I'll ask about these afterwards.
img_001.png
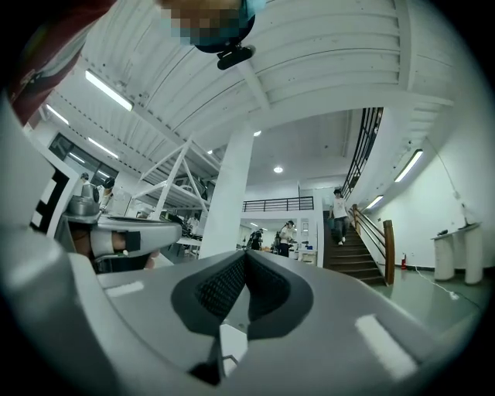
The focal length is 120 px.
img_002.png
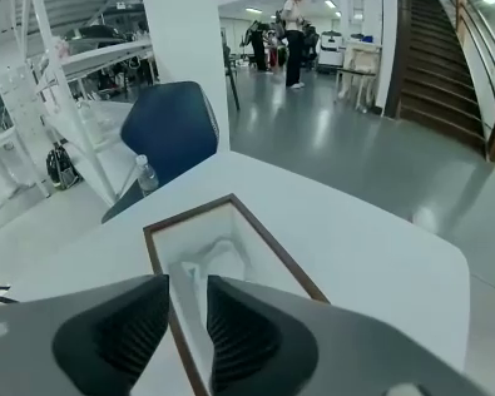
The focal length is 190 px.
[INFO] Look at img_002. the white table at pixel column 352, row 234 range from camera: 1.0 ft
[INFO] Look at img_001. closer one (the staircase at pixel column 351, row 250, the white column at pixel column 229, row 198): The white column
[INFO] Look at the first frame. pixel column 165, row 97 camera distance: 4.4 ft
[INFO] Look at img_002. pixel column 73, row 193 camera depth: 4.1 ft
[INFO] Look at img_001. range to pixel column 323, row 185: 19.4 ft
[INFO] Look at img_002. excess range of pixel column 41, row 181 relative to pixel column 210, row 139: 2.2 ft
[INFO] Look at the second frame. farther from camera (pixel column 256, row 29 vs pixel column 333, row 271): Pixel column 256, row 29
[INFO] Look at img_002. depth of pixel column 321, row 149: 5.0 ft
